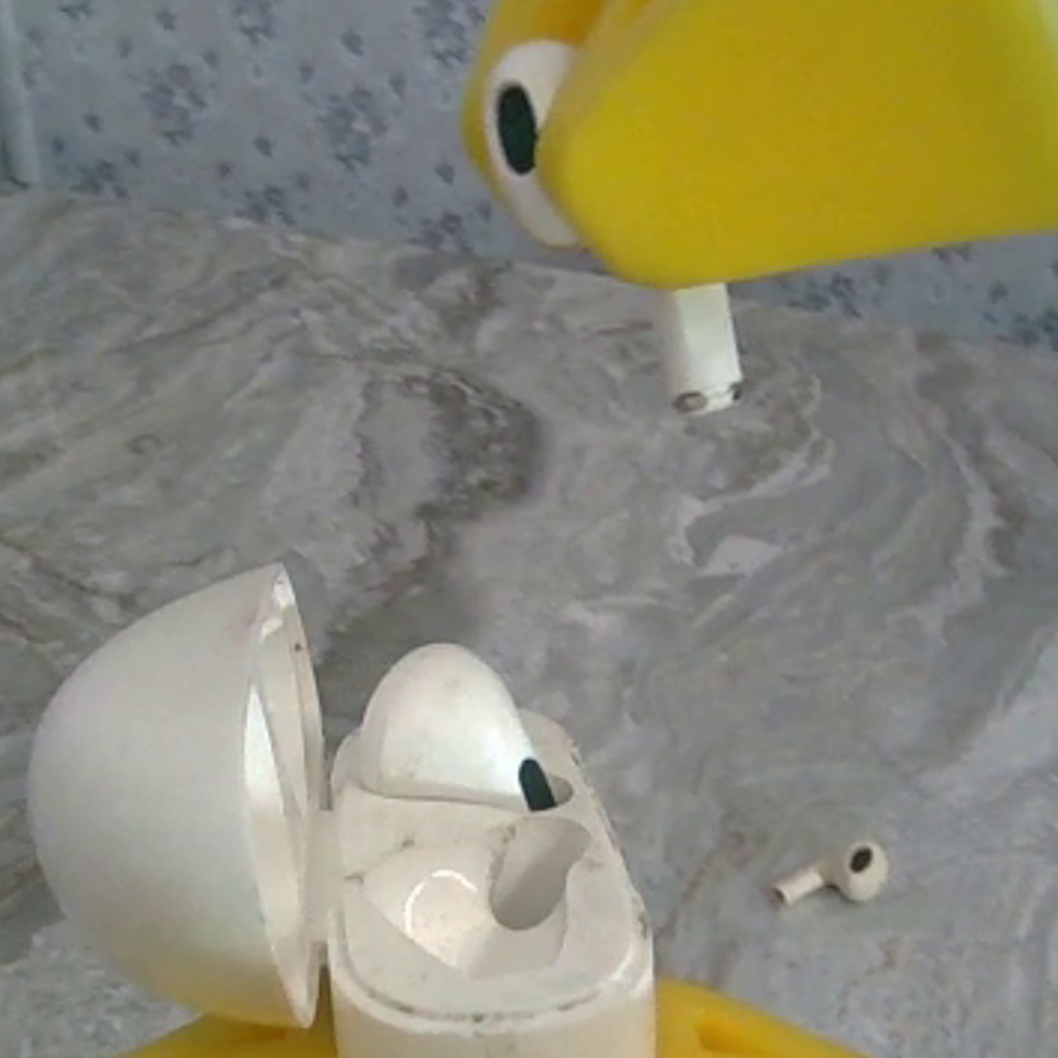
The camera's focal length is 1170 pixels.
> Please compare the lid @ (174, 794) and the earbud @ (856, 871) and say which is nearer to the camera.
The lid is nearer the lens.
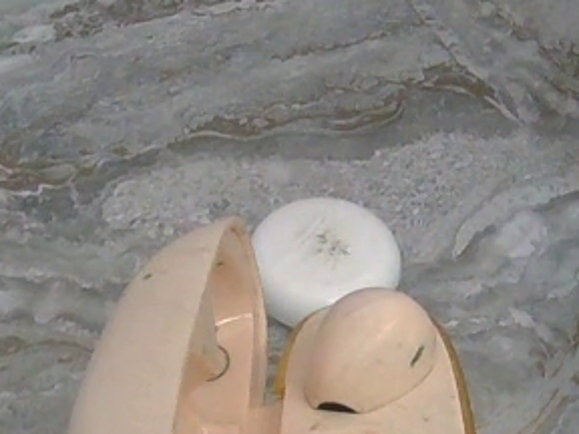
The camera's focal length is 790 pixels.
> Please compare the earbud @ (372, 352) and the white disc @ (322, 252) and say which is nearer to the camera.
The earbud is nearer the lens.
